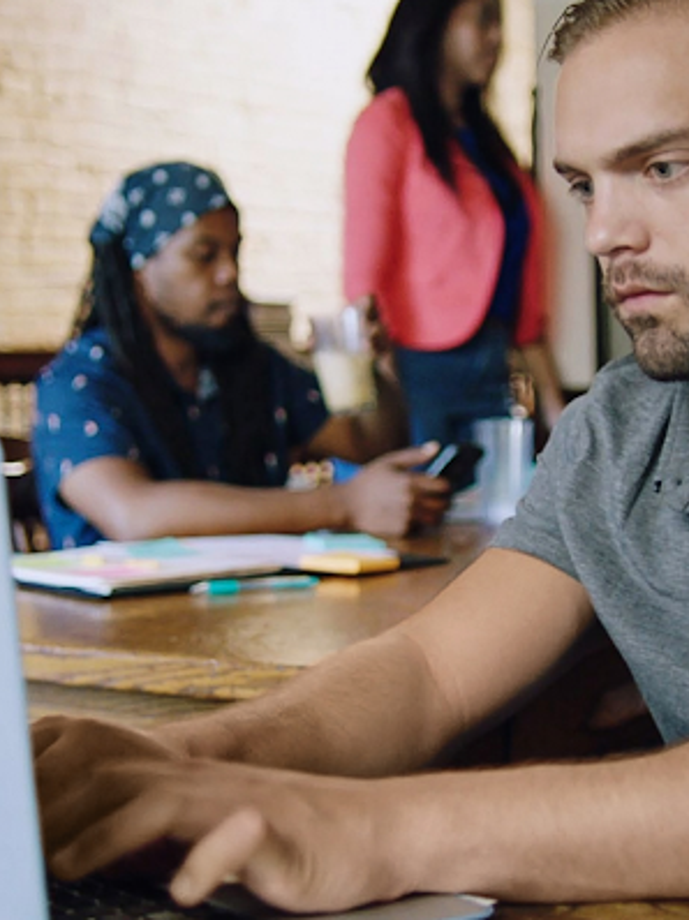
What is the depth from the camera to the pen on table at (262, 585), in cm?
143.9
